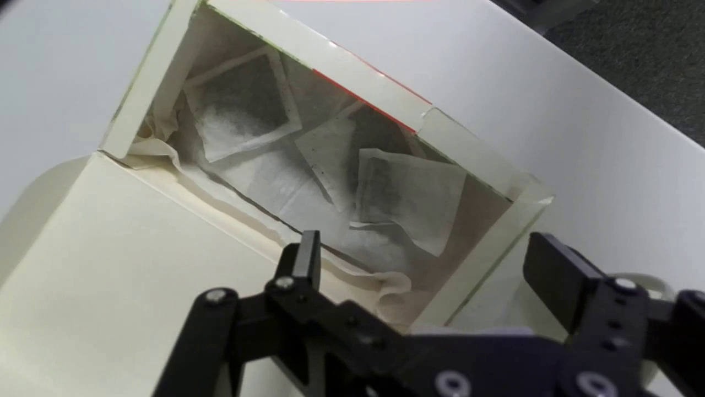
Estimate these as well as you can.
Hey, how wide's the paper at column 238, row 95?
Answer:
about 7.5 centimetres
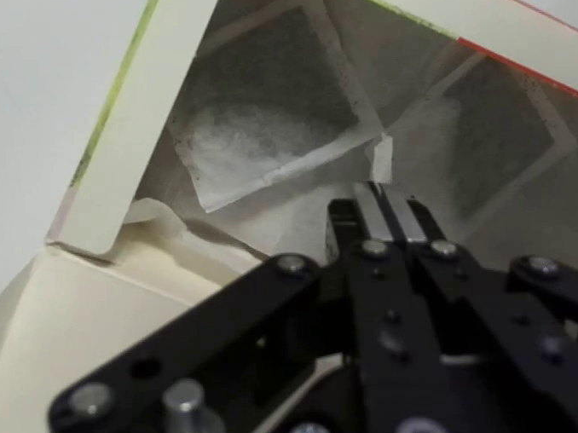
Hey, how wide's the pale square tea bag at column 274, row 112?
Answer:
about 7.6 centimetres
